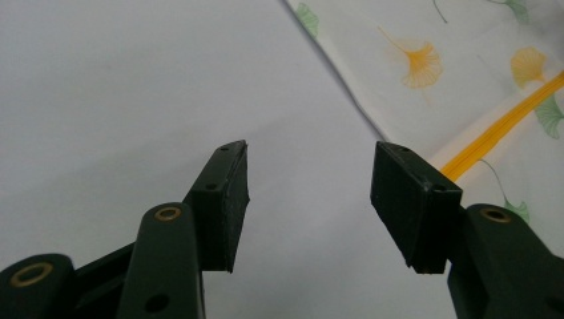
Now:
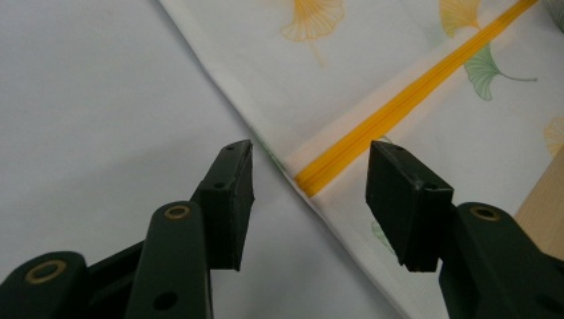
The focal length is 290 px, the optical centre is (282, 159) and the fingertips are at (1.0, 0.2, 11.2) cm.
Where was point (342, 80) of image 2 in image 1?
[444, 117]
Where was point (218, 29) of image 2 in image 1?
[364, 78]
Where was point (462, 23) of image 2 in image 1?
[529, 77]
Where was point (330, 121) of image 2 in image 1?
[438, 146]
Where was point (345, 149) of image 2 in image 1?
[452, 169]
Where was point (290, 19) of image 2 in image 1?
[407, 72]
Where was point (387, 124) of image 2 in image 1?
[482, 151]
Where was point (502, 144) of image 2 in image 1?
out of view
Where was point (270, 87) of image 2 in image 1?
[398, 119]
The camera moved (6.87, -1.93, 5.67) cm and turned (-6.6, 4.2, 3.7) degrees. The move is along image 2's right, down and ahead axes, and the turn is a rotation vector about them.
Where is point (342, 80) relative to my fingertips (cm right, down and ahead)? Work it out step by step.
In image 1: (444, 117)
Lens distortion: small
Corrected for the turn = (444, 117) rotated by (6.6, -4.2, -3.7) degrees = (417, 75)
Disparity in x = 417 - 342 = 75 px
Pixels from centre = 417 - 282 = 135 px
Depth = (focal length × move right - pixels from centre × move ahead) / disparity = (290 × 6.87 - 135 × 5.67) / 75 = (1992.3 - 765.45) / 75 = 1226.85 / 75 = 16.4 cm
Right of the camera = (x - centre x) × depth / focal length = (342 - 282) × 16.4 / 290 = 3.4 cm
Down from the camera = (y - centre y) × depth / focal length = (80 - 159) × 16.4 / 290 = -4.5 cm
Offset = (right, down, depth) - fingertips = (3.4, -4.5, 16.4) - (1.0, 0.2, 11.2) = (2.4, -4.7, 5.2) cm
If I closed now, would that point be between the fingertips? no
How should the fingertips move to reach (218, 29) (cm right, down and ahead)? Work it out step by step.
In image 1: (364, 78)
Lens distortion: small
Corrected for the turn = (364, 78) rotated by (6.6, -4.2, -3.7) degrees = (338, 38)
Disparity in x = 338 - 218 = 120 px
Pixels from centre = 338 - 282 = 56 px
Depth = (focal length × move right - pixels from centre × move ahead) / disparity = (290 × 6.87 - 56 × 5.67) / 120 = (1992.3 - 317.52) / 120 = 1674.78 / 120 = 14.0 cm
Right of the camera = (x - centre x) × depth / focal length = (218 - 282) × 14.0 / 290 = -3.1 cm
Down from the camera = (y - centre y) × depth / focal length = (29 - 159) × 14.0 / 290 = -6.3 cm
Offset = (right, down, depth) - fingertips = (-3.1, -6.3, 14.0) - (1.0, 0.2, 11.2) = (-4.1, -6.5, 2.8) cm
If I closed now, would that point be between the fingertips? no
